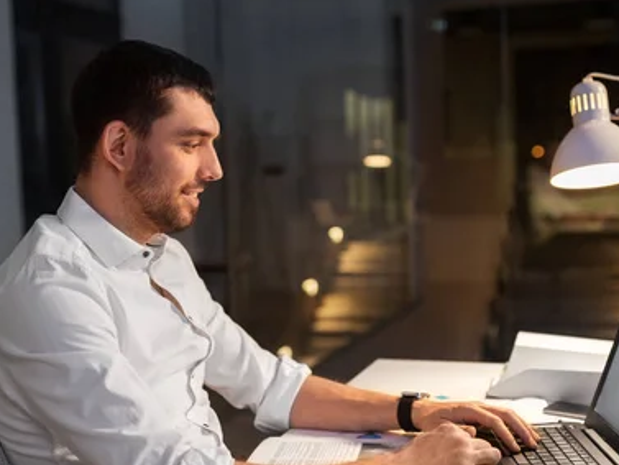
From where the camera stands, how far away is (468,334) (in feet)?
12.4

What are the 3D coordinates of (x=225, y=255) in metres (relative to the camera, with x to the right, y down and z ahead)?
(-0.38, 0.10, 4.04)

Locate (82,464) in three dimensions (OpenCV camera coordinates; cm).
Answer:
(-31, 32, 122)

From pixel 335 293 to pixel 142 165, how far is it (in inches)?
117

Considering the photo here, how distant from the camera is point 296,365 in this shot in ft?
5.58

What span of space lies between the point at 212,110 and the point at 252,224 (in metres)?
2.64

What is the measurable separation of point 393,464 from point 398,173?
2.81 meters

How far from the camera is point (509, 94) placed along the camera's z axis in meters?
3.60

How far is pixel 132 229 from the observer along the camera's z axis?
142cm

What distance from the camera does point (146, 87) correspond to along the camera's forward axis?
1373mm

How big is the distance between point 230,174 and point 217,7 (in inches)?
29.3

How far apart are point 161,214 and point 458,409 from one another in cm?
58

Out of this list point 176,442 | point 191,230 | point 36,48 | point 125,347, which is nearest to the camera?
point 176,442

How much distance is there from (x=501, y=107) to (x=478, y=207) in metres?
0.42

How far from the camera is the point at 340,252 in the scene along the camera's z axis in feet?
13.8

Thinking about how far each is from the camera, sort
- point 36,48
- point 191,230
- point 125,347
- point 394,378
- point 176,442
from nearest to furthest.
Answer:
point 176,442, point 125,347, point 394,378, point 36,48, point 191,230

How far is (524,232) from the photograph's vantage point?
3650 mm

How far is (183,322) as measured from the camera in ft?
4.85

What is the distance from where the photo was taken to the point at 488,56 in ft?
11.8

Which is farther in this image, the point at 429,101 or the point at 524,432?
the point at 429,101

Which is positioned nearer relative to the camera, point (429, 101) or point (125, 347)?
point (125, 347)

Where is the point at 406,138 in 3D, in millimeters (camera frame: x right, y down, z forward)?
(420, -406, 3861)

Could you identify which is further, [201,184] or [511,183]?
[511,183]
